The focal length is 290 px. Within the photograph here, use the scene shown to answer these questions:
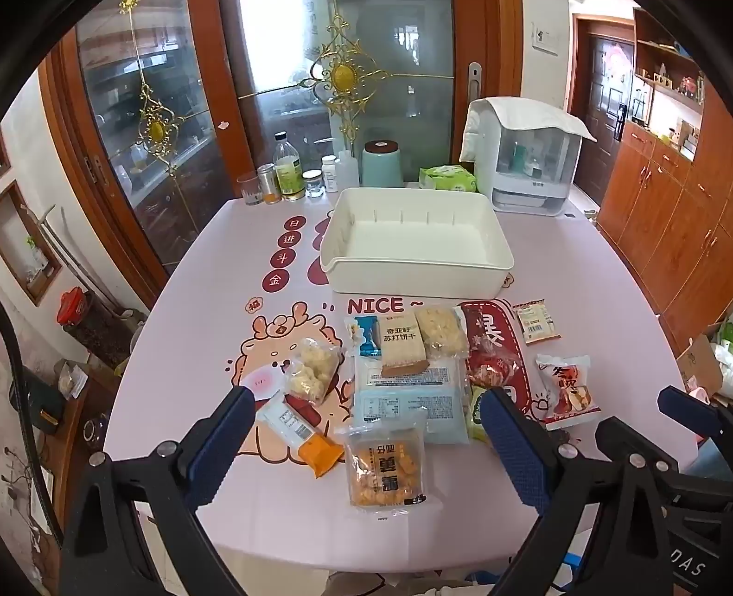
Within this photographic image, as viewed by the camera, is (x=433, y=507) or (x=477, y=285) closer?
(x=433, y=507)

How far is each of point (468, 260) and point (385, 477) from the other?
1.423 ft

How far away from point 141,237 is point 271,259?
2.961ft

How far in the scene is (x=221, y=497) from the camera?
275 mm

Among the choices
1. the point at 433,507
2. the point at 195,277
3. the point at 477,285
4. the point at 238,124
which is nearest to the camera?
the point at 433,507

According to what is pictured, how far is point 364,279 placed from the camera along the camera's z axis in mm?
470

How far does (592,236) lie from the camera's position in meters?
0.603

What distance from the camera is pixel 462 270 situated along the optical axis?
424 mm

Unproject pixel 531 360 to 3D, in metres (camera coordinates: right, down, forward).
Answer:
(0.260, 0.095, 0.389)

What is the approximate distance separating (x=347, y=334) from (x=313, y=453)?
0.196m

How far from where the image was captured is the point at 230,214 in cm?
76.9

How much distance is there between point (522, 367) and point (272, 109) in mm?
864

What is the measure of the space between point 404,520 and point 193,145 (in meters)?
1.102

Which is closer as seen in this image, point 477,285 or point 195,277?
point 477,285

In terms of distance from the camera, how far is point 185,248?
1.056 meters

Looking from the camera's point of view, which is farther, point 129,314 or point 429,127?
point 129,314

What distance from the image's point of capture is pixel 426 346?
39.0cm

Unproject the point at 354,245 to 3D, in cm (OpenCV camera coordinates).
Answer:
(-2.4, -11.1, 59.8)

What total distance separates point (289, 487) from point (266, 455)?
5.5 cm

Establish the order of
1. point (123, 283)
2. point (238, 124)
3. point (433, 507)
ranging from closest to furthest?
point (433, 507)
point (238, 124)
point (123, 283)

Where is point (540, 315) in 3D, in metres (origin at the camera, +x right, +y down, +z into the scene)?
(0.296, 0.027, 0.421)

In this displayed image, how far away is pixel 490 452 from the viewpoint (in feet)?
0.998

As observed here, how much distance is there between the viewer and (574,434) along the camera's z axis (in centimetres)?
29.5
